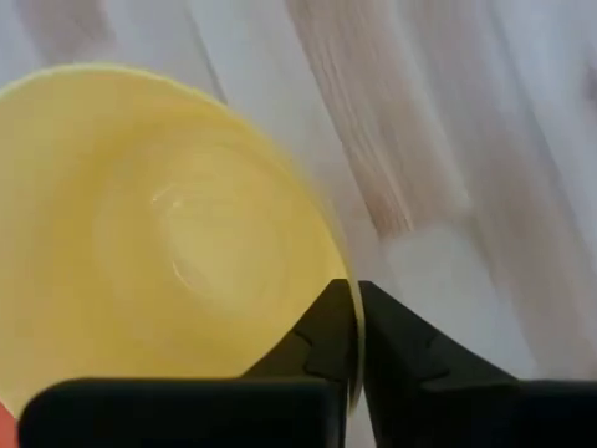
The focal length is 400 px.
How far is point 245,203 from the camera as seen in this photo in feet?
0.458

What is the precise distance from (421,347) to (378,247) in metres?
0.122

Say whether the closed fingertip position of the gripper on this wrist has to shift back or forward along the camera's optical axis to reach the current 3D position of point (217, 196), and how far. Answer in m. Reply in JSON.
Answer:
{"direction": "forward", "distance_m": 0.033}

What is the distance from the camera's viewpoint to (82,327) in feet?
0.460

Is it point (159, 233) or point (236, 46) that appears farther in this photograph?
point (236, 46)

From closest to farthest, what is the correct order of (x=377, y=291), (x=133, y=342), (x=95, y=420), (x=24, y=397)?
(x=95, y=420), (x=377, y=291), (x=24, y=397), (x=133, y=342)

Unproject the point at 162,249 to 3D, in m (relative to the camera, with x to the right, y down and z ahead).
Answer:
(-0.050, 0.009, 0.150)

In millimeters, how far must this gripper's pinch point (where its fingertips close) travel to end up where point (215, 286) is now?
62

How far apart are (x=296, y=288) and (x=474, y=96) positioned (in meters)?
0.110

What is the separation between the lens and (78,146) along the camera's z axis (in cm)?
12.4

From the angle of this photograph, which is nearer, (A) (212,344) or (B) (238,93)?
(A) (212,344)

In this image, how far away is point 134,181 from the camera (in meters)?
0.140

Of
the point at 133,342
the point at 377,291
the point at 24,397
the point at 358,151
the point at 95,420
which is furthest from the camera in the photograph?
the point at 358,151

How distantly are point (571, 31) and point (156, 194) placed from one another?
0.563 feet

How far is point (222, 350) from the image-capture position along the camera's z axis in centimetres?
14.8

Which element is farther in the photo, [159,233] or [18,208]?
[159,233]

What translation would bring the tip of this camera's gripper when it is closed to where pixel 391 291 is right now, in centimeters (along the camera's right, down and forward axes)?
(2.8, 1.3, 8.1)

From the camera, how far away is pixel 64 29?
0.219 metres

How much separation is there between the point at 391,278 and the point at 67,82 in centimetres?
14.6

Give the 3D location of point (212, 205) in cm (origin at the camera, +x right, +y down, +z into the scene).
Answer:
(-3.0, -0.6, 14.3)

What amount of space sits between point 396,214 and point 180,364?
0.358ft

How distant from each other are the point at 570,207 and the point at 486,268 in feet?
0.138

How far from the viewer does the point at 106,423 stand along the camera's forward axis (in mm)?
37

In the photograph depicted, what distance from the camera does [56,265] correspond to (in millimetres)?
137

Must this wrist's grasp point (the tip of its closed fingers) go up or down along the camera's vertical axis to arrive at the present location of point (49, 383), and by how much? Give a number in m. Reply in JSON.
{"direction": "down", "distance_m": 0.031}

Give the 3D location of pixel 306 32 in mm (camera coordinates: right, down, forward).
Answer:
(4, -87, 184)

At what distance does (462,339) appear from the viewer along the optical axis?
18.3 cm
